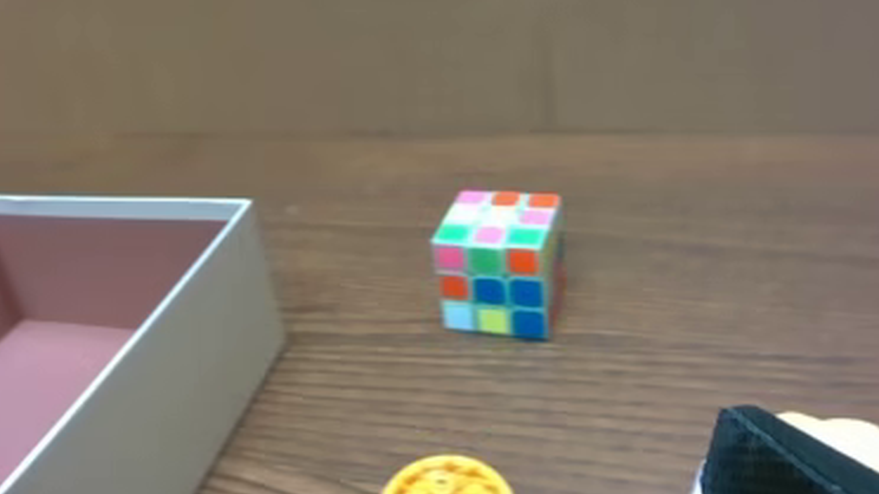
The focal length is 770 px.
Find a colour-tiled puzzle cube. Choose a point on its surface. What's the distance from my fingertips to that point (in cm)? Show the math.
Where the fingertips would meet: at (332, 451), depth ≈ 9.5 cm
Colour-tiled puzzle cube: at (499, 270), depth ≈ 38.3 cm
Ahead = object depth - fingertip depth = 38.3 - 9.5 = 28.8 cm
Right of the fingertips ≈ 8.3 cm
Down from the fingertips ≈ 1.6 cm
Total distance = √(ahead² + right² + down²) = √(28.8² + 8.3² + 1.6²) = 30.0 cm
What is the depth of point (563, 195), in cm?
52.6
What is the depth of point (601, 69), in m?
0.573
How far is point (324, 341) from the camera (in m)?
0.424
